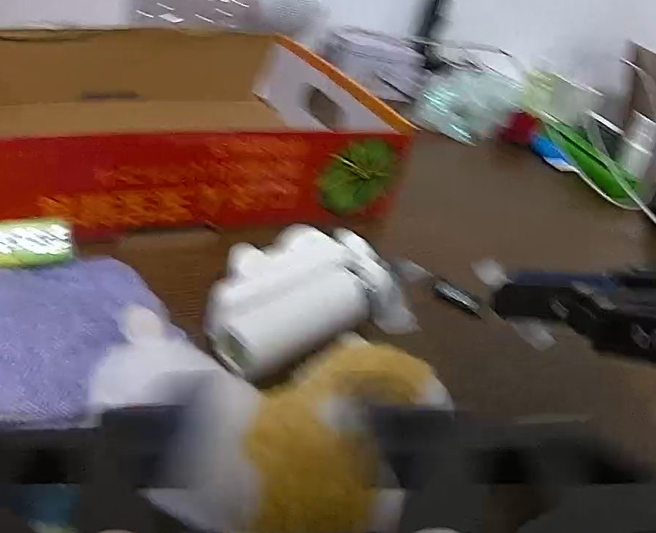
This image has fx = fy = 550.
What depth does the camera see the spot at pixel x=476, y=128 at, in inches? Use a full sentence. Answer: From the lens, the spot at pixel x=476, y=128 is about 24.3in away.
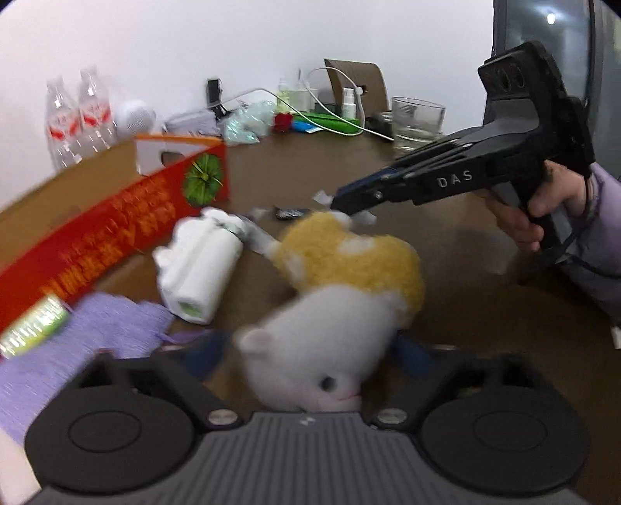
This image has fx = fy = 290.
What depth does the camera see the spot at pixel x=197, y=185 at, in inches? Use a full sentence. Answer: From the lens, the spot at pixel x=197, y=185 is about 10.9in away.
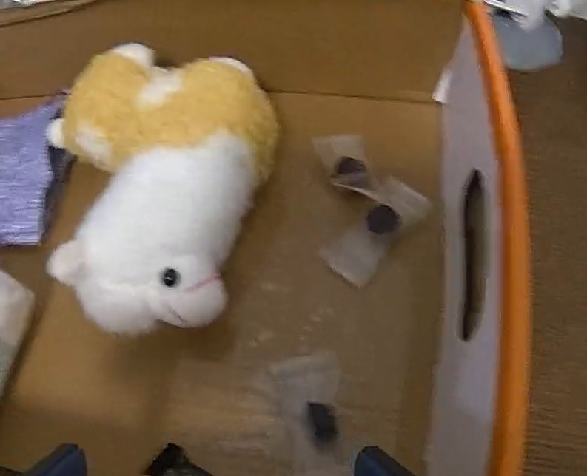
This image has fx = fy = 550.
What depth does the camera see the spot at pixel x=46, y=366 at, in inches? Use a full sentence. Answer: From the lens, the spot at pixel x=46, y=366 is about 8.5in away.
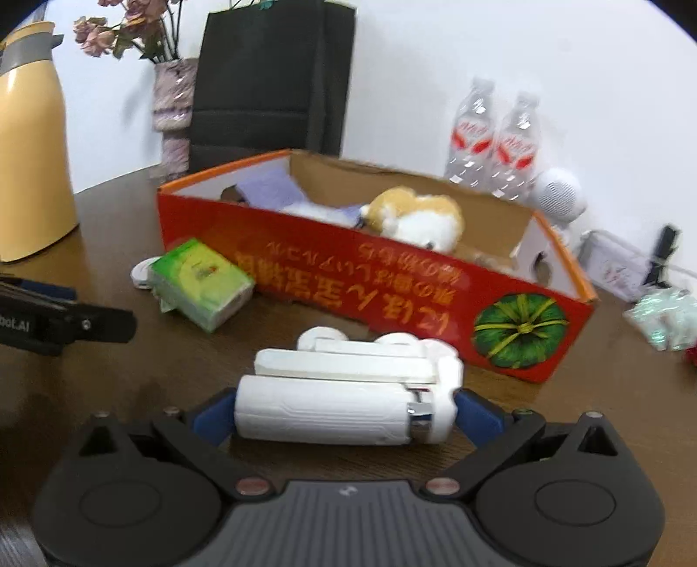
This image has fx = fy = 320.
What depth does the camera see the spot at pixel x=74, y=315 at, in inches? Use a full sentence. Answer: From the lens, the spot at pixel x=74, y=315 is about 4.3in away.
